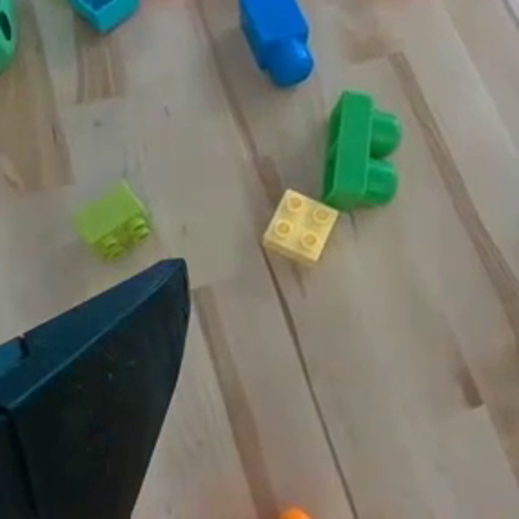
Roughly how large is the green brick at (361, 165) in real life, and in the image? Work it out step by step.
Actual size ≈ 6.6 cm
Opposite edges: (358, 207), (367, 95)
Size in pixels = √((367 − 358)² + (207 − 95)²) = 112 px
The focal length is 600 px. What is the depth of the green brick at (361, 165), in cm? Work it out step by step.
Distance from the camera = focal length × actual size ÷ size in pixels = 600 × 6.6 ÷ 112 = 35.4 cm
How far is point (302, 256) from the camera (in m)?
0.322
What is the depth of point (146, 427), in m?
0.087
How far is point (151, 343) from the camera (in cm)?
8.8
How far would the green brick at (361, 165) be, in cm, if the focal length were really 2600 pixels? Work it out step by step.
Distance from the camera = focal length × actual size ÷ size in pixels = 2600 × 6.6 ÷ 112 = 153.2 cm
